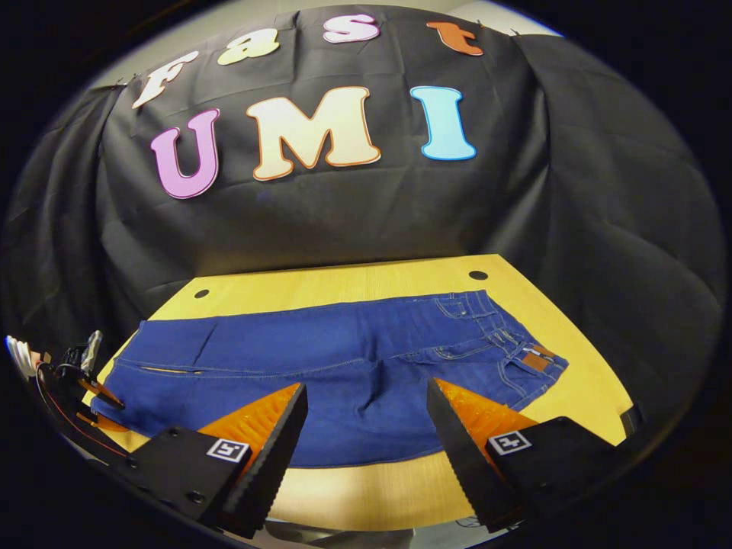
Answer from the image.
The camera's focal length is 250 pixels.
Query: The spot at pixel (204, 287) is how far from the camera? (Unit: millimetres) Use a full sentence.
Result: The distance between the lens and the spot at pixel (204, 287) is 691 mm.
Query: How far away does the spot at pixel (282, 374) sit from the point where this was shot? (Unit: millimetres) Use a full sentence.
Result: The z-distance from the camera to the spot at pixel (282, 374) is 351 mm.
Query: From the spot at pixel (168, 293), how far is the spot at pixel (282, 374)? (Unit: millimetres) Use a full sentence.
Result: Between the spot at pixel (168, 293) and the spot at pixel (282, 374), the distance is 764 mm.
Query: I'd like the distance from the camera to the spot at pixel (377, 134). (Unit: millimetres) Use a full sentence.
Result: The distance between the lens and the spot at pixel (377, 134) is 590 mm.
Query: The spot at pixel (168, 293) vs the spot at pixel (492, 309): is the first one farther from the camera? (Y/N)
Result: Y.
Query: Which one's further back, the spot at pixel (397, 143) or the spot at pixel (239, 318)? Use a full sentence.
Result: Seen from the camera, of the spot at pixel (397, 143) and the spot at pixel (239, 318) the further one is the spot at pixel (397, 143).
